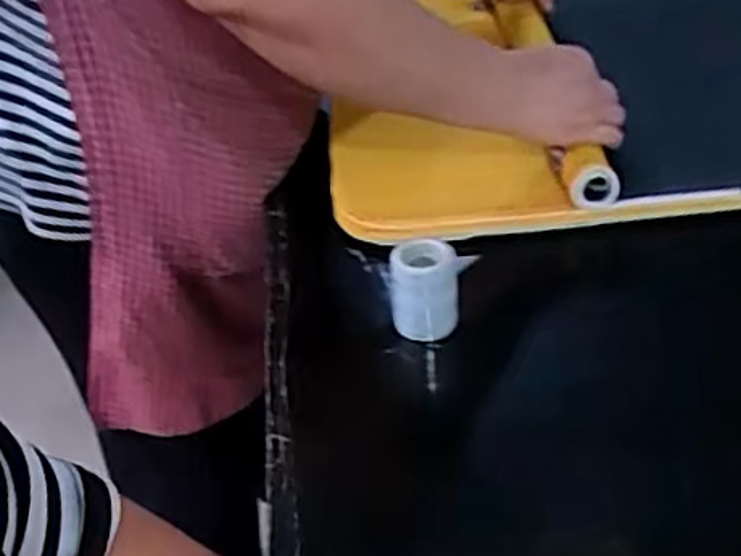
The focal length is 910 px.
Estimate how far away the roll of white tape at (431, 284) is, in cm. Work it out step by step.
Edge pixels: (428, 239), (428, 343)
Physical span ≈ 7.6 cm
Span in pixels = 343 - 239 = 104 px
Distance = focal length · physical span / span in pixels = 910 · 7.6 / 104 = 66.5 cm
